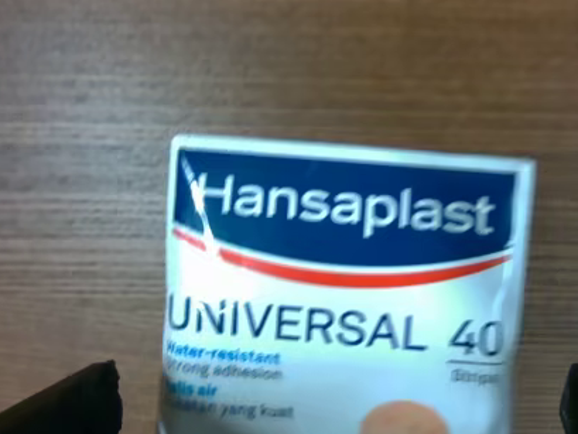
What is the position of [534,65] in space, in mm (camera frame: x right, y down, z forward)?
(72, -45, 128)

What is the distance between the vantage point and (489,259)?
0.297ft

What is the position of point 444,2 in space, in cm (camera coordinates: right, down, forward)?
(4.6, -6.3, 13.1)

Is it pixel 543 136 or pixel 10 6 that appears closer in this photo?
pixel 543 136

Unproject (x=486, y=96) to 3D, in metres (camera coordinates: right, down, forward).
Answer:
(0.058, -0.036, 0.130)

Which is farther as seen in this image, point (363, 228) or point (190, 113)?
point (190, 113)

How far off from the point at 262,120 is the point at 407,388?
8.5cm

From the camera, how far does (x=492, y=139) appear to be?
130 mm

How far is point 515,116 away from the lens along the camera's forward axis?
129 millimetres

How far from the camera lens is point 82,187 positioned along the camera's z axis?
0.15m

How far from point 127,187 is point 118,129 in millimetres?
18

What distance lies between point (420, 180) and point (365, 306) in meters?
0.03

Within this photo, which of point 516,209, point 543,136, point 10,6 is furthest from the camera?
point 10,6

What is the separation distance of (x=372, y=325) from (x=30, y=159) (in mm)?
116

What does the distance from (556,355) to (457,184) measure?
7.6cm

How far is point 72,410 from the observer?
84mm

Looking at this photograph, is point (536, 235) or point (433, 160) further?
point (536, 235)

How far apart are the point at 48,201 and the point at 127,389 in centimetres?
6.2

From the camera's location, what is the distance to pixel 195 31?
14.1 centimetres

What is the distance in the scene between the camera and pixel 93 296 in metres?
0.15

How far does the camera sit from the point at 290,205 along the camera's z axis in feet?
0.32

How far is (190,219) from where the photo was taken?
10.0 cm

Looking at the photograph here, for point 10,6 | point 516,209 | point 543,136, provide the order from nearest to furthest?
point 516,209
point 543,136
point 10,6
